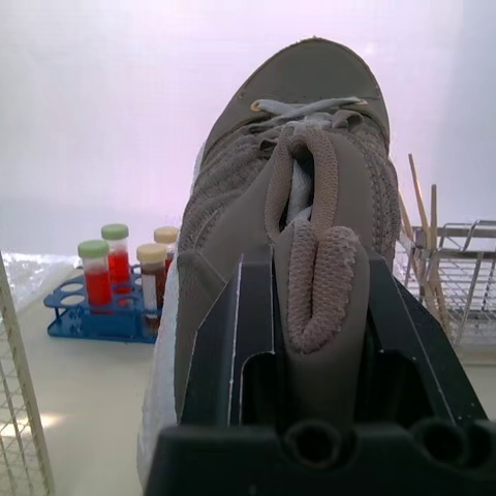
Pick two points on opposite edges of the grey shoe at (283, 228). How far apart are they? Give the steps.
Physical size: about 6.5 cm
Opposite edges: (182, 223), (397, 235)
Apparent size = sqrt((397 - 182)^2 + (235 - 223)^2) = 215 px
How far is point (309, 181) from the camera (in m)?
0.10
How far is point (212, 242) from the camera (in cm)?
11.1
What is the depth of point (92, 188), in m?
0.84
